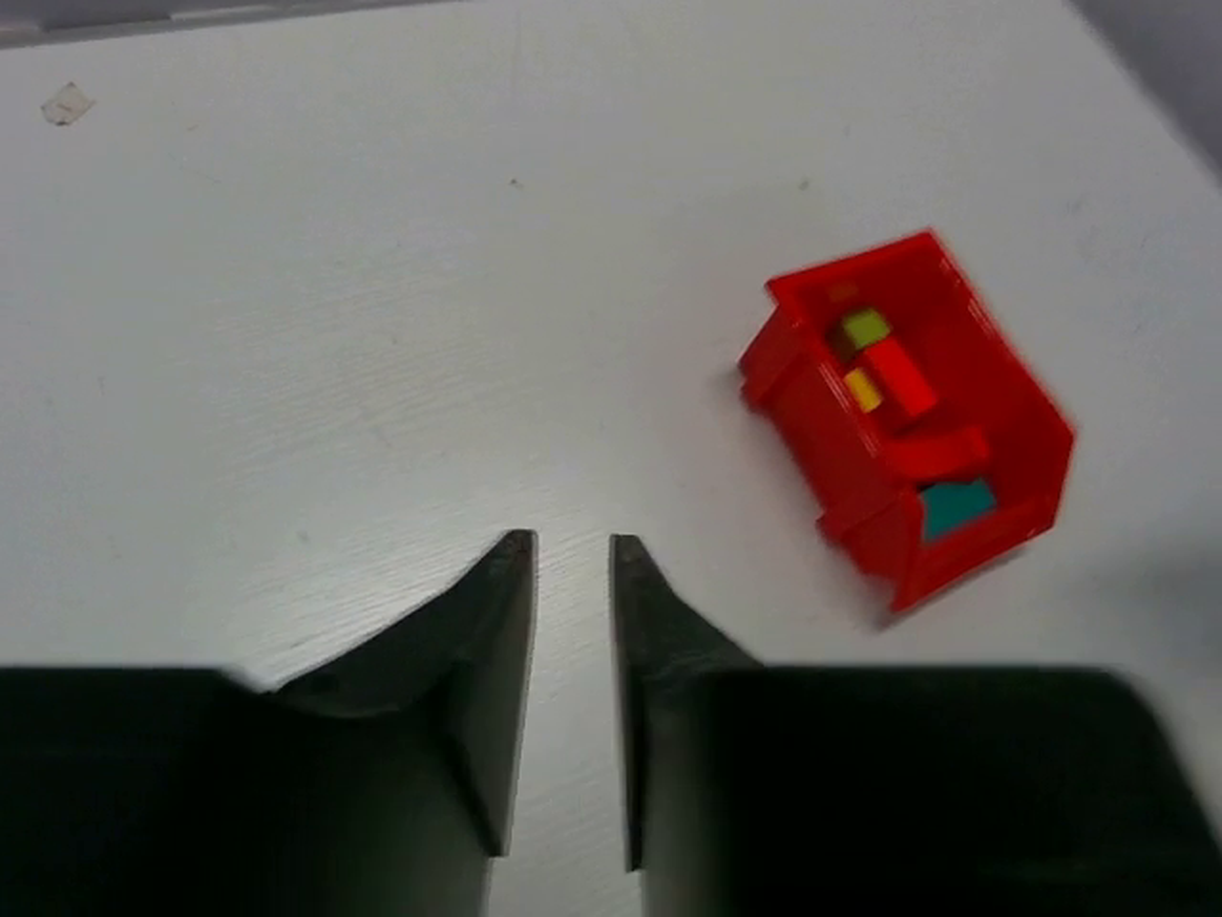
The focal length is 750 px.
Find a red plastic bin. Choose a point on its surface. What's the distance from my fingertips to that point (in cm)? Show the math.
Where the fingertips would meet: at (569, 550), depth ≈ 14.9 cm
Red plastic bin: at (995, 428), depth ≈ 42.5 cm
Ahead = object depth - fingertip depth = 42.5 - 14.9 = 27.6 cm
Right of the fingertips ≈ 23.3 cm
Down from the fingertips ≈ -3.8 cm
Straight-line distance = √(ahead² + right² + down²) = √(27.6² + 23.3² + (-3.8)²) = 36.3 cm
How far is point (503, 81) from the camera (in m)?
0.52
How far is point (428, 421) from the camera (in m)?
0.41
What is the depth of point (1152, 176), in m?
0.61
